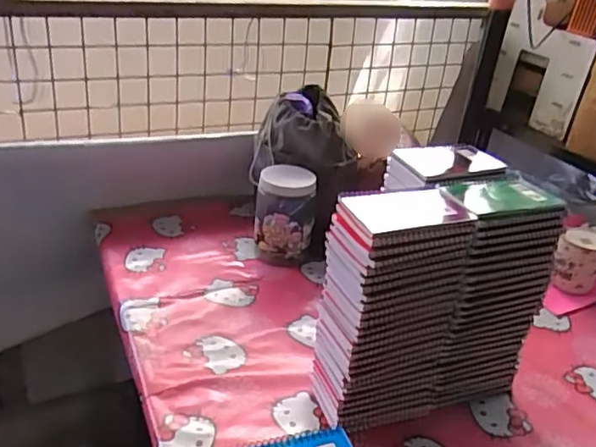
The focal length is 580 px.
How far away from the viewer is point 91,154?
104.3 centimetres

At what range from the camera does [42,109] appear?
99.0 cm

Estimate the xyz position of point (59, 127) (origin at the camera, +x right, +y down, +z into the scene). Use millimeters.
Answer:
(-419, -169, 1015)

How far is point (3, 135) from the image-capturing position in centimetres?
97.5

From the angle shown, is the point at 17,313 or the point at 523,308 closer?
the point at 523,308

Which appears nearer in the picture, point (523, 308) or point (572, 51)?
point (523, 308)

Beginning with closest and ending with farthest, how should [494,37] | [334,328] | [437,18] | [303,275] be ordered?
[334,328]
[303,275]
[494,37]
[437,18]

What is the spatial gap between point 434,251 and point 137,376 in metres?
0.425

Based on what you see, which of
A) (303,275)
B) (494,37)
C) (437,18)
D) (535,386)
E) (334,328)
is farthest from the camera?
(437,18)

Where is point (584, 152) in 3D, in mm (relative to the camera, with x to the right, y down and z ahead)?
(581, -144, 1180)

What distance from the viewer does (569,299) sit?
1018 millimetres

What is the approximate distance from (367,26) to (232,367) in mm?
790

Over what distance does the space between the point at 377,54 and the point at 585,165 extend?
495mm

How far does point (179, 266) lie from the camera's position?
98.6 centimetres

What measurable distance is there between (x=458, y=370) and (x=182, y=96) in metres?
0.695

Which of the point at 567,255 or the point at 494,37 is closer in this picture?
the point at 567,255

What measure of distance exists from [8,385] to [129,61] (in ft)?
2.094

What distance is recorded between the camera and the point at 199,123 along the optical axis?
113.4 centimetres

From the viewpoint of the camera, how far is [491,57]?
1.168 m

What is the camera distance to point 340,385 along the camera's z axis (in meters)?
0.690

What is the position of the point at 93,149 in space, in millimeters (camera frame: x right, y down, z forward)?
(-367, -133, 1038)

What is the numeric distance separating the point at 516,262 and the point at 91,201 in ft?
2.475

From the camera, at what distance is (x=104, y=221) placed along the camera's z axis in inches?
42.19
